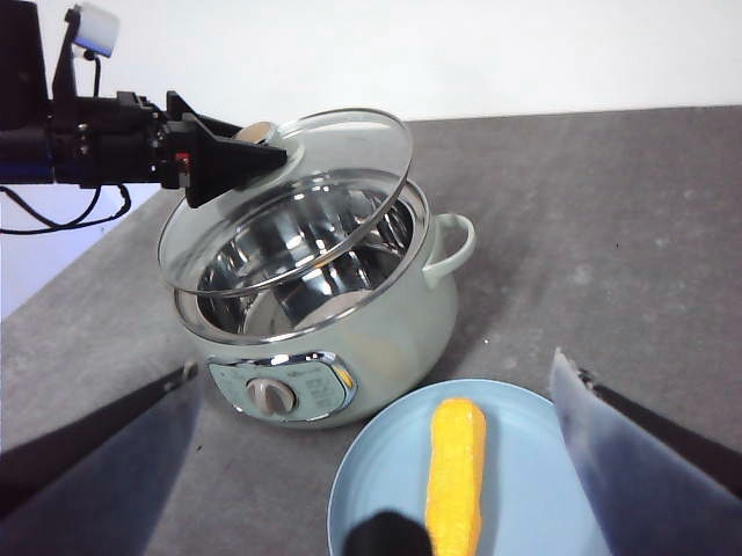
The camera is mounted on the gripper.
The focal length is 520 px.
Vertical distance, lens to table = 38.4 cm
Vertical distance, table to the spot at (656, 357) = 0.0 cm
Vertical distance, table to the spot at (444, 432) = 3.7 cm
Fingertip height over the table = 28.0 cm
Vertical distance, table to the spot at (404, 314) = 9.8 cm
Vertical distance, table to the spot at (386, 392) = 4.0 cm
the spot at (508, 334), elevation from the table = 0.0 cm
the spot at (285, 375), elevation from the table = 10.3 cm
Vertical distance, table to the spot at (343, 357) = 9.7 cm
